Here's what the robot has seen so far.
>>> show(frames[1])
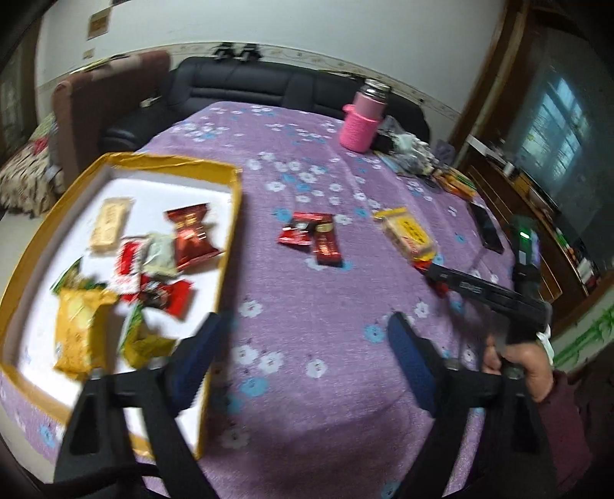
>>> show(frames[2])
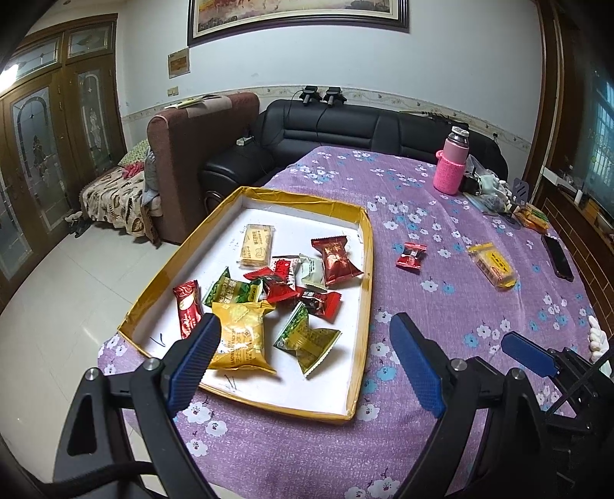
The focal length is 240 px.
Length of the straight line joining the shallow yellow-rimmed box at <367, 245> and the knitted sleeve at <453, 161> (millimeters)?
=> 396 mm
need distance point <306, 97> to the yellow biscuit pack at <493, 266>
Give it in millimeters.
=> 1575 mm
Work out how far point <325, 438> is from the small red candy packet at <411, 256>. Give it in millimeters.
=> 262 mm
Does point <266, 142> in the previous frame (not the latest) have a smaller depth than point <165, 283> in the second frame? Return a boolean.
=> false
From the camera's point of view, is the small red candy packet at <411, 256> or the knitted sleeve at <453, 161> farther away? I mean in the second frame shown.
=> the knitted sleeve
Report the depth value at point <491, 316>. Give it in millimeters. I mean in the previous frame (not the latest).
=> 275 mm
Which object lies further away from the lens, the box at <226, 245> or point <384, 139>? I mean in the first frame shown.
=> point <384, 139>
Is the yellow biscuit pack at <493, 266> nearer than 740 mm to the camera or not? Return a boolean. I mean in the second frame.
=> true
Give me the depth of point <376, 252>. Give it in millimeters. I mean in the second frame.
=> 345 mm
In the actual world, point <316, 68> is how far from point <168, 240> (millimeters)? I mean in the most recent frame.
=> 1642 mm
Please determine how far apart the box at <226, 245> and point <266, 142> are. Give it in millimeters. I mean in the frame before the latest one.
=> 331 mm
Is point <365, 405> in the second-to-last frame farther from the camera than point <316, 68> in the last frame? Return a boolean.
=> false
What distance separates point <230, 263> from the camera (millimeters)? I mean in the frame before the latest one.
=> 232 mm
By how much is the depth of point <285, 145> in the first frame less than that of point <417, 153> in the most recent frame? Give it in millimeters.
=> 849 mm
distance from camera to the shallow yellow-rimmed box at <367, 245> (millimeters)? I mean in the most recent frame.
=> 309 mm
